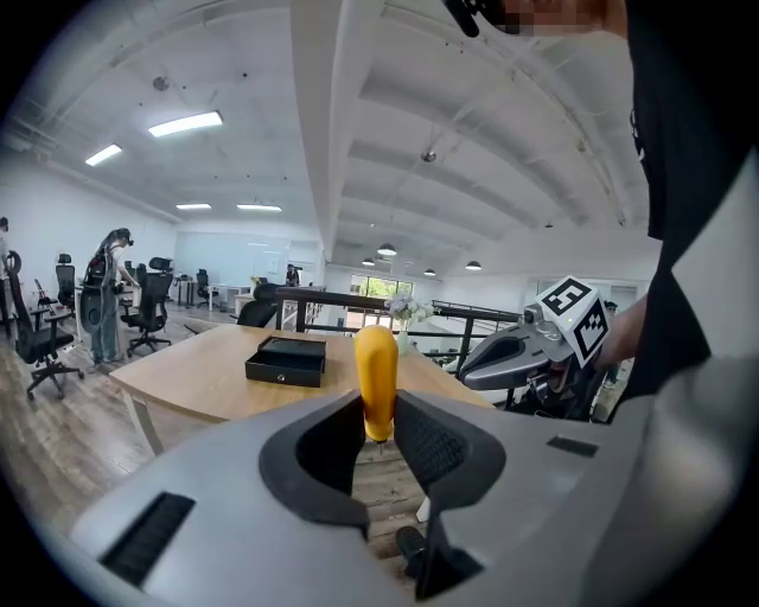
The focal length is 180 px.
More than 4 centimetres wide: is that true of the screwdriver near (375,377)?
no
